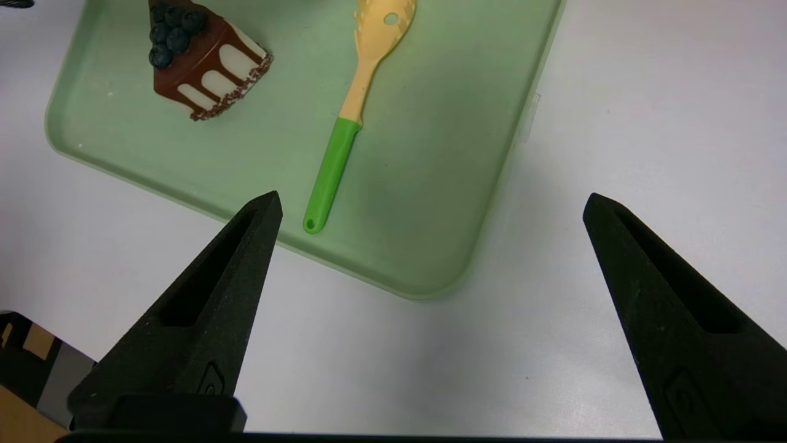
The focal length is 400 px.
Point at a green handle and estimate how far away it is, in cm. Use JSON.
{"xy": [345, 128], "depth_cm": 25.5}
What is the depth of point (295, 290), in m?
0.268
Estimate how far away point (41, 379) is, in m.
0.464
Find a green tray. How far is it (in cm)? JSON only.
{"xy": [452, 91], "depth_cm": 25.2}
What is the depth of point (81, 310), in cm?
32.0
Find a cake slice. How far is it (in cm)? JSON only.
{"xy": [209, 62], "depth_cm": 25.8}
